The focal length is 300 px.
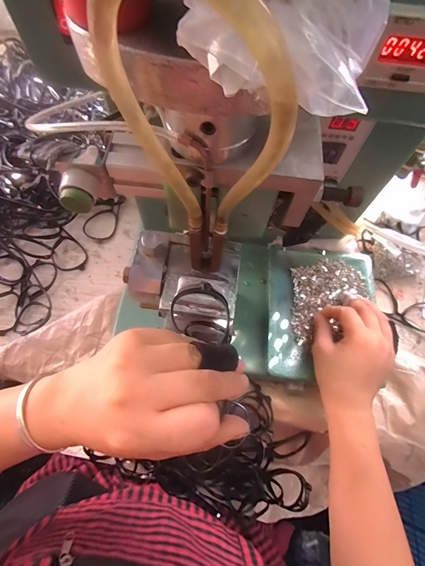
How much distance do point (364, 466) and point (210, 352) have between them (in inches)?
9.31

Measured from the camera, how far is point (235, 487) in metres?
0.46

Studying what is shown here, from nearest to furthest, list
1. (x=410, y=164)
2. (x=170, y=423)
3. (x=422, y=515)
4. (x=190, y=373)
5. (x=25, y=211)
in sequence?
1. (x=170, y=423)
2. (x=190, y=373)
3. (x=410, y=164)
4. (x=25, y=211)
5. (x=422, y=515)

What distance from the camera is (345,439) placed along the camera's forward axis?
0.32m

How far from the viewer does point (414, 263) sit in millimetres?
553

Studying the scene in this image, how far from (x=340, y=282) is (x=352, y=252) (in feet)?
0.21

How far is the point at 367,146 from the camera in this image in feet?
0.96

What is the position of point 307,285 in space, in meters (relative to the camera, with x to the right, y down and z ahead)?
(0.144, 0.004, 0.449)

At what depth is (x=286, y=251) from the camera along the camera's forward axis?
0.46 meters

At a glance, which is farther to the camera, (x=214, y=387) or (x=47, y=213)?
(x=47, y=213)

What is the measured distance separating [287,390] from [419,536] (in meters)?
0.89

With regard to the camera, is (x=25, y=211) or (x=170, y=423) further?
(x=25, y=211)

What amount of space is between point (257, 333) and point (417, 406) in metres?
0.25

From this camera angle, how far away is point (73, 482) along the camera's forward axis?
397 mm

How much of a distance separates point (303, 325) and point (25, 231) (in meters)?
0.49

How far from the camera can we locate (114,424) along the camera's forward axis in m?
0.16

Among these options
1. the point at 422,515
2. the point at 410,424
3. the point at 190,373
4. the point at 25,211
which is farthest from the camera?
the point at 422,515

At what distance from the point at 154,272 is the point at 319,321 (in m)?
0.24

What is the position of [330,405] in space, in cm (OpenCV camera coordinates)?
(13.3, 13.8, 33.3)

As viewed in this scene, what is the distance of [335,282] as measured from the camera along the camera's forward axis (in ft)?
1.46

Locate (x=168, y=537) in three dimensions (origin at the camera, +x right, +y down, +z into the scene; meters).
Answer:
(-0.043, 0.248, 0.288)

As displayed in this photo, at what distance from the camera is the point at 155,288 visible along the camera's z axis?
0.966ft

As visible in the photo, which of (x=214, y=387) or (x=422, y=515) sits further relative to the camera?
(x=422, y=515)
